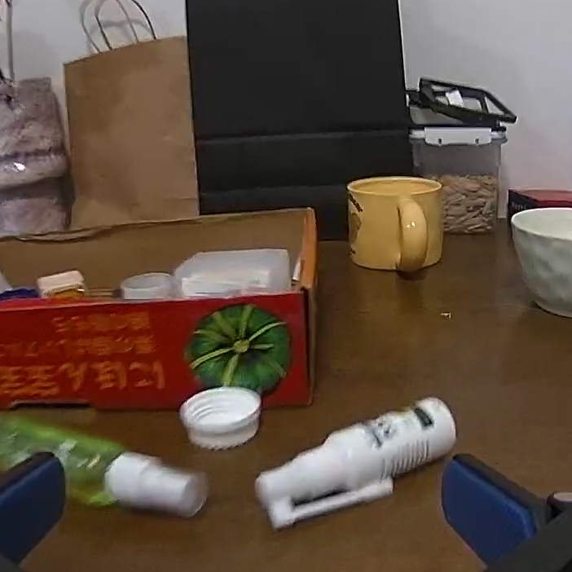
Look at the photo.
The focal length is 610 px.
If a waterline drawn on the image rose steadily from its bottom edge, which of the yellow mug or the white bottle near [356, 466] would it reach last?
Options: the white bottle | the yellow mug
the yellow mug
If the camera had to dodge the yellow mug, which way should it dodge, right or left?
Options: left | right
left
